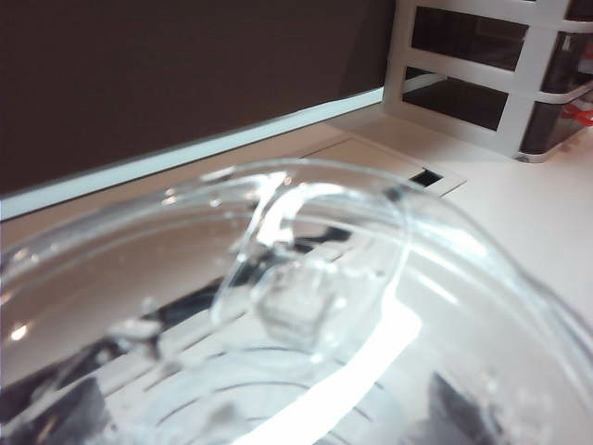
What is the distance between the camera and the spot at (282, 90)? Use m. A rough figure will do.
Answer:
0.34 meters
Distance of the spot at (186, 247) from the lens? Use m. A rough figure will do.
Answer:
0.24 meters
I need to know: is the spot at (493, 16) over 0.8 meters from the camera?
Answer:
No
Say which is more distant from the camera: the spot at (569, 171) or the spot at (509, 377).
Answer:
The spot at (569, 171)
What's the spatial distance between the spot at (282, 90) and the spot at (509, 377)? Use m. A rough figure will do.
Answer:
0.25 meters
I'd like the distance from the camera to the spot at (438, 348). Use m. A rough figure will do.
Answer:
0.19 meters
